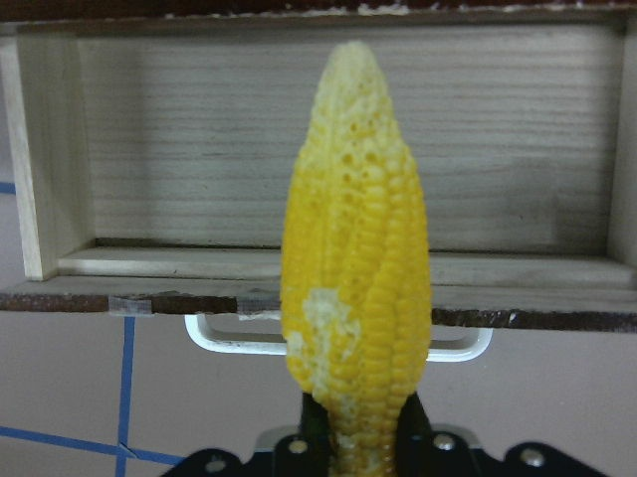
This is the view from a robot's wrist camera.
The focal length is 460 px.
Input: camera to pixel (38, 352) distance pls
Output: Approx. 17.1in.
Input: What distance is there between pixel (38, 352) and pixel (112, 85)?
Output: Approx. 11.4in.
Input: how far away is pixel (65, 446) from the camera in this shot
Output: Approx. 17.5in.
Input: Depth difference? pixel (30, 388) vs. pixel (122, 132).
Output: Approx. 6.2in.
